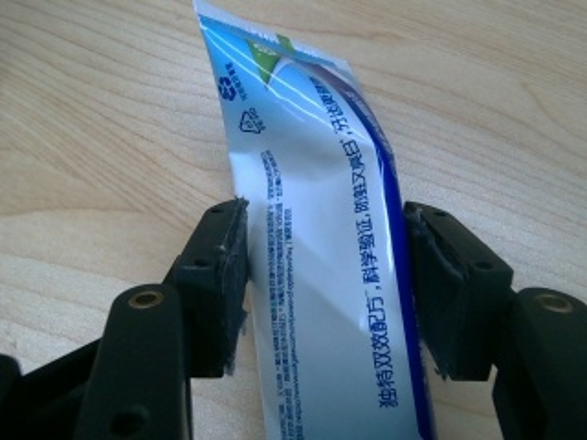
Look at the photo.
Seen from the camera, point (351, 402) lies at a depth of 8 centimeters.
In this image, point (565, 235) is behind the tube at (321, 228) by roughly 3 centimeters.
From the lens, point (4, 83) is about 15 centimeters away.
